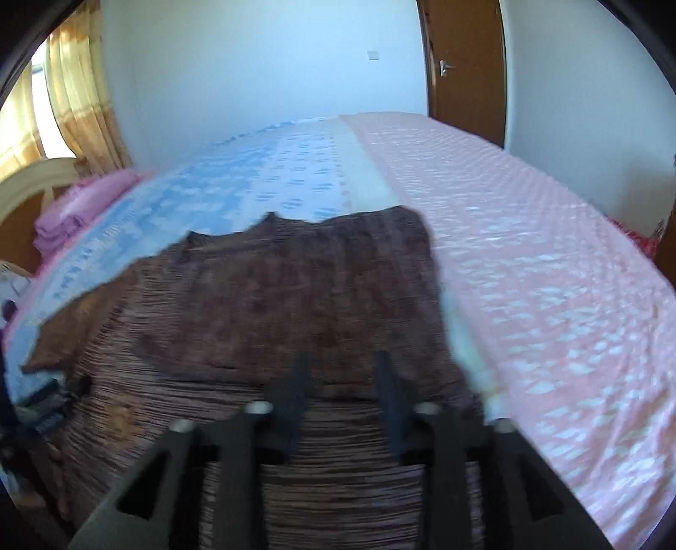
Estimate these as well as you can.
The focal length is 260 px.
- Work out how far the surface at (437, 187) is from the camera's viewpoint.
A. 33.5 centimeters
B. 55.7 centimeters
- A
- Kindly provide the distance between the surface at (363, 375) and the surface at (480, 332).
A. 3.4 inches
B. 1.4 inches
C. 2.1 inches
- A
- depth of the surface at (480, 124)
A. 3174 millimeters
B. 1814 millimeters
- B
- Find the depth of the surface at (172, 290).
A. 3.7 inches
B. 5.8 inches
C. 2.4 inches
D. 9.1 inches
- D
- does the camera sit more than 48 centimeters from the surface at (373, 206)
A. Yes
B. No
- B
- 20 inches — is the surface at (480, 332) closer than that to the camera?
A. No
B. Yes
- B
